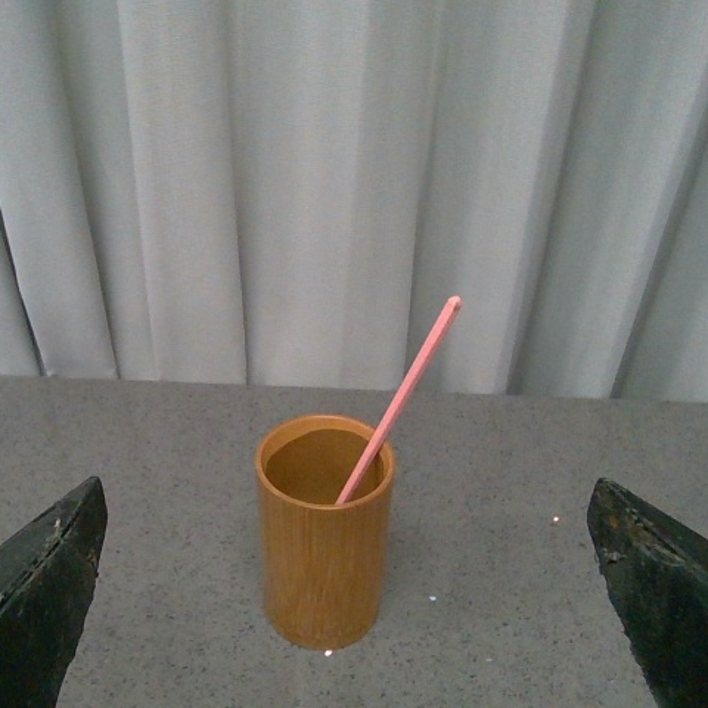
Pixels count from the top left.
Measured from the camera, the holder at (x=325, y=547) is 0.33 m away.
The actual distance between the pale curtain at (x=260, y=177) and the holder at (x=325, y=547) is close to 0.35 m.
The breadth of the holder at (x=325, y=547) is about 0.07 m.
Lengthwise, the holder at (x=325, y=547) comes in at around 0.15 m.
